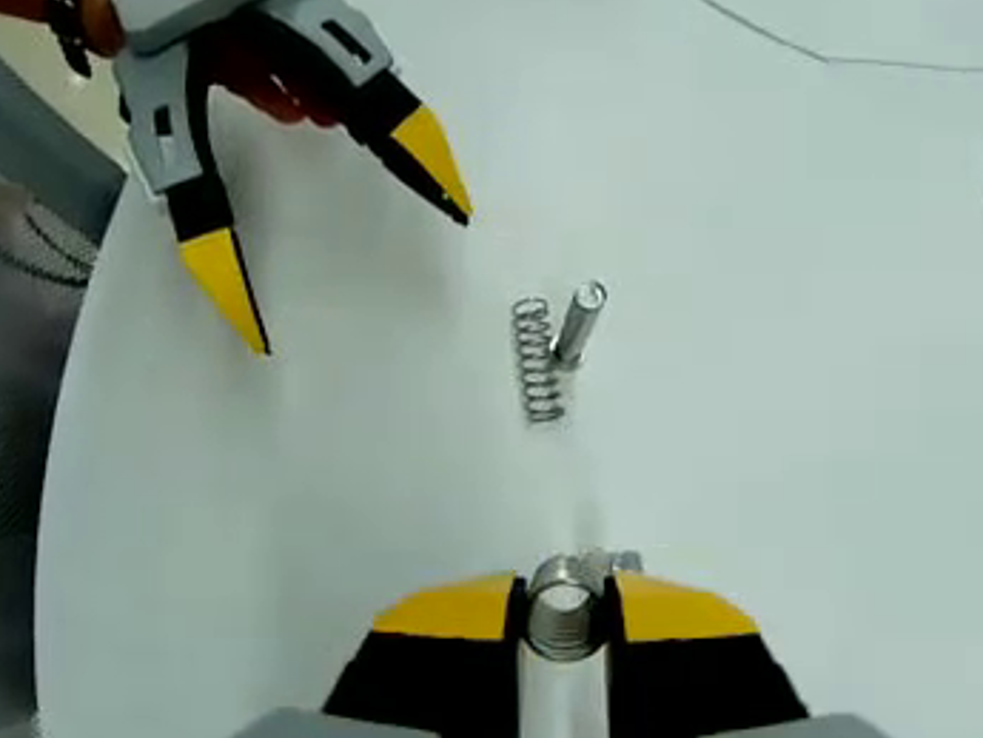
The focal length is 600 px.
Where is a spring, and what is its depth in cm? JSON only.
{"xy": [539, 386], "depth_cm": 24.9}
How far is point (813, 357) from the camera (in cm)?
27.8
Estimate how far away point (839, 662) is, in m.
0.21
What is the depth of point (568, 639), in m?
0.11
